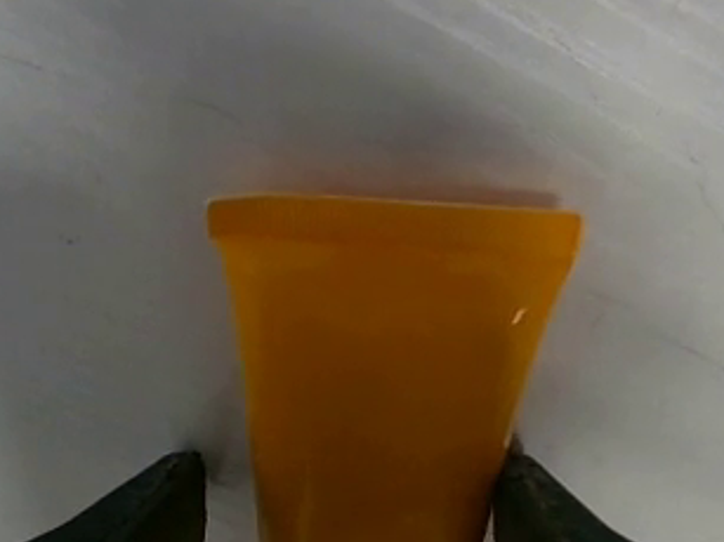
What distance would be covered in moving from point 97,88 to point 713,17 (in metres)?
0.072

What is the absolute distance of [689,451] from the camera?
0.143 metres

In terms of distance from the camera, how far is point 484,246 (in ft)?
0.373

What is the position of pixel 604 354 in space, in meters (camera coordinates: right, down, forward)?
(0.035, 0.012, 0.134)

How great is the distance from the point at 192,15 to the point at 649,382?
0.268 ft

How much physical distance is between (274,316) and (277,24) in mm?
35

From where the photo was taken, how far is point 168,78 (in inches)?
4.46

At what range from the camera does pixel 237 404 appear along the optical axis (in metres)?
0.140

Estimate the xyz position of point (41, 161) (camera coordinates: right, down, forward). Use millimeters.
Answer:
(-40, -14, 119)

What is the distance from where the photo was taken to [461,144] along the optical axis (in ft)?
0.384

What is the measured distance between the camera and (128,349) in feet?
0.443

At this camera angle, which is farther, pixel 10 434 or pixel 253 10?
pixel 10 434

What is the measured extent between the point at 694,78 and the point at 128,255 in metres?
0.075

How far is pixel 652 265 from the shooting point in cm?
12.6

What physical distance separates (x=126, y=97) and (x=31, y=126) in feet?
0.042

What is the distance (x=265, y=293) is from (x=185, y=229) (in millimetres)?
16

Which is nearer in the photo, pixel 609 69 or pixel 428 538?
pixel 609 69

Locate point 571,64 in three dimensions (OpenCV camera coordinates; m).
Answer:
(0.025, -0.024, 0.111)

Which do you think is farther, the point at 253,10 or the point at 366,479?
the point at 366,479

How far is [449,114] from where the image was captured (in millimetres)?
115

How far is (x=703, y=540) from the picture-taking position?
154 mm
